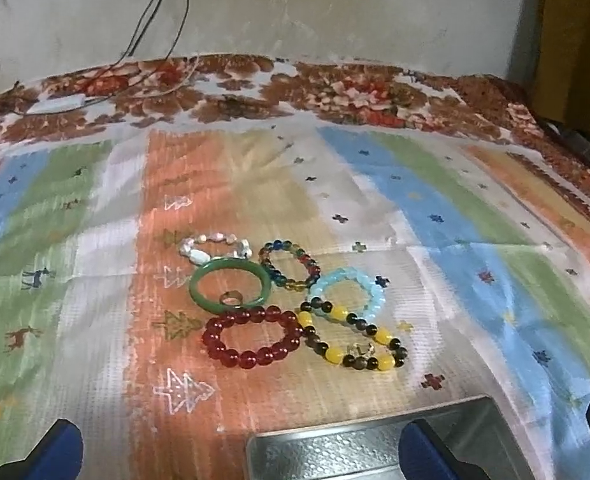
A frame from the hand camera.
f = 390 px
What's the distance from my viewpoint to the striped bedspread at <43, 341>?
26.0 cm
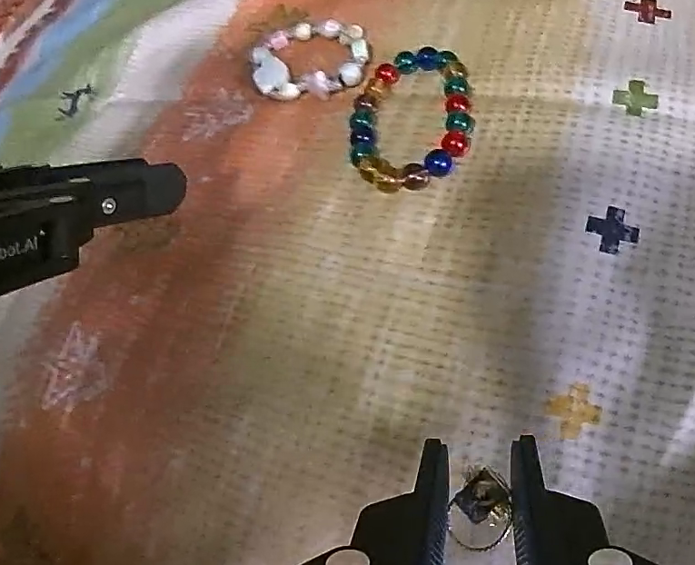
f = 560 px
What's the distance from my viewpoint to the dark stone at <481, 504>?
13.5 cm
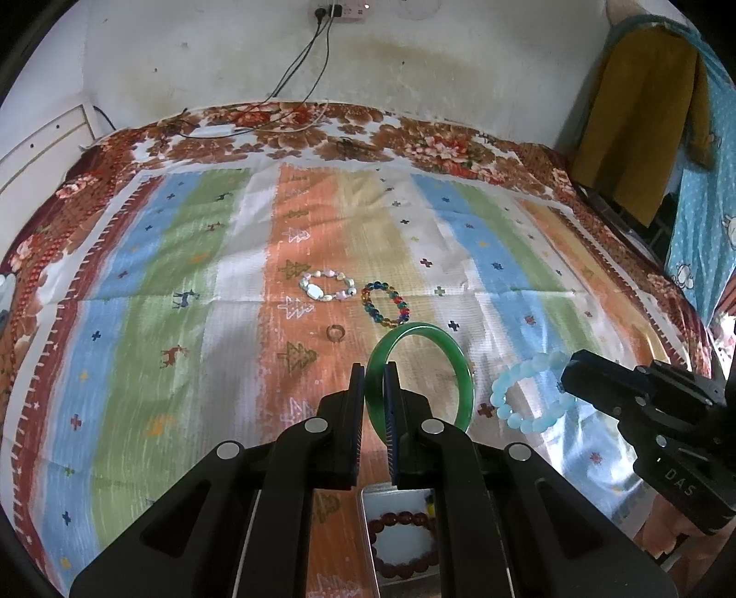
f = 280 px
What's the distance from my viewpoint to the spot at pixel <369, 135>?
74.5 cm
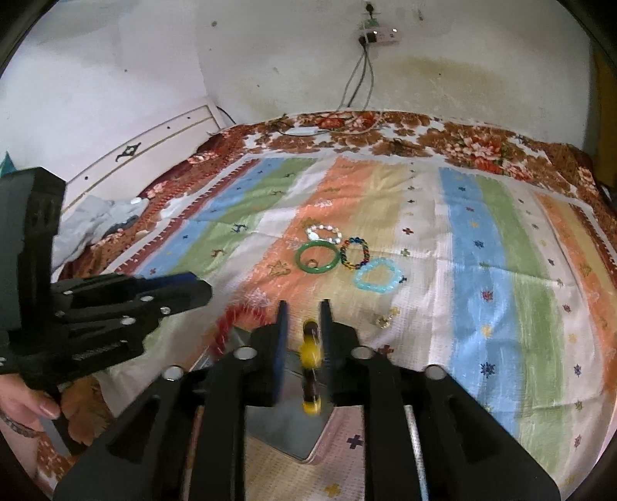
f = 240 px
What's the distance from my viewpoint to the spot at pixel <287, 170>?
69.5 cm
